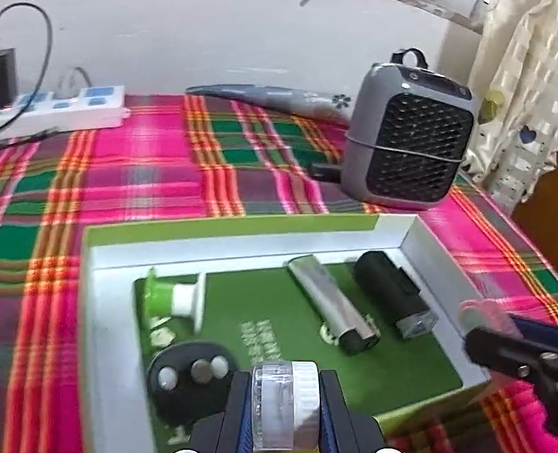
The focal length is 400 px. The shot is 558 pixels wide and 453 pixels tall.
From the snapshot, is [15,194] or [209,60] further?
[209,60]

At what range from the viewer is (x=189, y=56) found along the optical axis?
0.579 m

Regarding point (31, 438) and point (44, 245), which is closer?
point (31, 438)

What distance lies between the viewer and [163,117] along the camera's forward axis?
0.434 metres

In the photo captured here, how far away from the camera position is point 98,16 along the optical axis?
0.485m

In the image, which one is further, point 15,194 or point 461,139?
point 461,139

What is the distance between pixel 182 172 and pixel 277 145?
12.8 centimetres

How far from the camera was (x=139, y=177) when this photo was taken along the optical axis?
0.315 m

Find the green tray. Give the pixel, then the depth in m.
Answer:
(103, 358), 0.182 m

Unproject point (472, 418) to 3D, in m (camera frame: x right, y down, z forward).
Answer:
(0.117, 0.112, 0.196)

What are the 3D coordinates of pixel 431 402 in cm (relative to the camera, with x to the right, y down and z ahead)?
(7.3, 8.1, 16.3)

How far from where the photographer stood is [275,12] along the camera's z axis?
583mm

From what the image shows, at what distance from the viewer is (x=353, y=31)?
0.645m

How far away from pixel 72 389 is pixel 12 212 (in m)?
0.167

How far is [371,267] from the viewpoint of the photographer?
10.19 inches

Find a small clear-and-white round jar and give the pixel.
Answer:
[285,407]

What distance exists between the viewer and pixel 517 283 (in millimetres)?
317

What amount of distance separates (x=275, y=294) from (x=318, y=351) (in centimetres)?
4.7

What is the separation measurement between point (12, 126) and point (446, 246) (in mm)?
454
